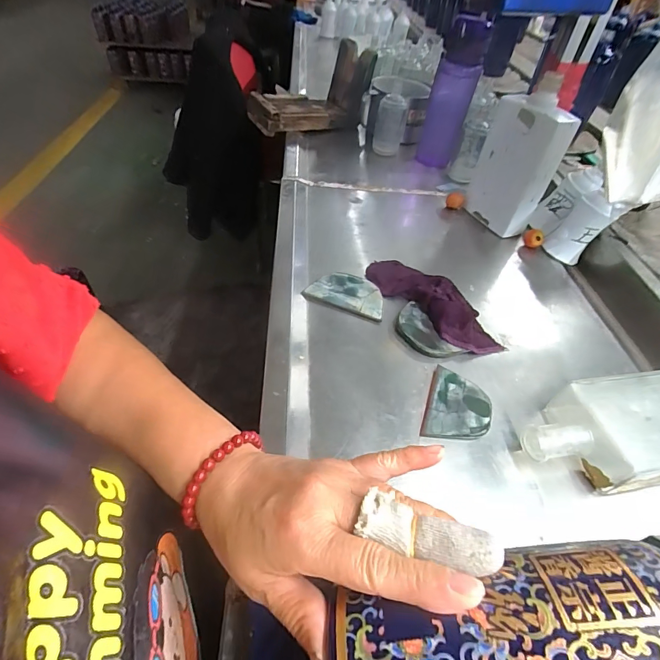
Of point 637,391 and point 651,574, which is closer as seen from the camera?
point 651,574

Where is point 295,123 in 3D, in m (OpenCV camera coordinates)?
(-0.070, -0.416, 0.784)

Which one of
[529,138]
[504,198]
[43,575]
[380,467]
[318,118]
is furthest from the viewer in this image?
[318,118]

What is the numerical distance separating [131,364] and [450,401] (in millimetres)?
282

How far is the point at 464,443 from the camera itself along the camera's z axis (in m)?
0.36

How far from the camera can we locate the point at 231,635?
23.3cm

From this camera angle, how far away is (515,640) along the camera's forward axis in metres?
0.15

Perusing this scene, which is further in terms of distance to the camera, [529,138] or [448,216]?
[448,216]

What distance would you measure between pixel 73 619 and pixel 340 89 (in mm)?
976

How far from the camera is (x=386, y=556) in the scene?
0.587 feet

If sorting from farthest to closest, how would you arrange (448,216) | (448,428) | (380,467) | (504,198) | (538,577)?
(448,216), (504,198), (448,428), (380,467), (538,577)

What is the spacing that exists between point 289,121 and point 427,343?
58.7 centimetres

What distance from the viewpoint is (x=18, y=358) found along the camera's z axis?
0.23 m

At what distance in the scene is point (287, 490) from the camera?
203 mm

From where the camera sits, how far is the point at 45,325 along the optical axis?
0.821 ft

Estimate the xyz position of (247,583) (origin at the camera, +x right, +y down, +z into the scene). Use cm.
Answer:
(-4.1, 12.7, 19.6)

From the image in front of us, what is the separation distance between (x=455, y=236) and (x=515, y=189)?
0.369 feet

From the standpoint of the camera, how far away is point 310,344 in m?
0.42

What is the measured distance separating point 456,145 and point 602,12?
0.951 ft

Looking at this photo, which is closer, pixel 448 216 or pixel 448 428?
pixel 448 428

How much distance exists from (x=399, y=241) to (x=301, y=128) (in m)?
0.33

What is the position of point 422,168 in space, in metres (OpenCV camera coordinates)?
(0.181, -0.318, 0.767)

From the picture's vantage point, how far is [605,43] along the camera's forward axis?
0.75m
